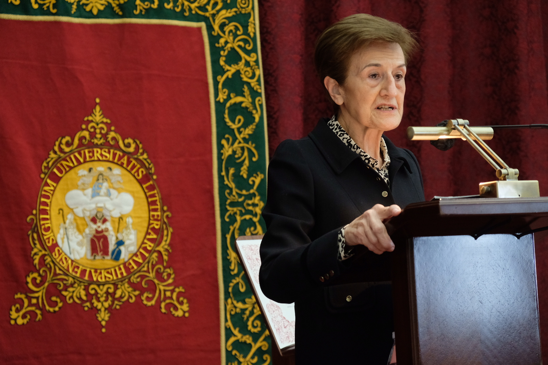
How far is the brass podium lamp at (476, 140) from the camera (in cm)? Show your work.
Edge pixels: (407, 128), (539, 195)
Real size ≈ 27.7 cm
Size in the image = √((539 − 407)² + (195 − 128)²) = 148 px
Focal length ≈ 2220 px
Depth = focal length × real size ÷ size in the image = 2220 × 27.7 ÷ 148 = 415.5 cm
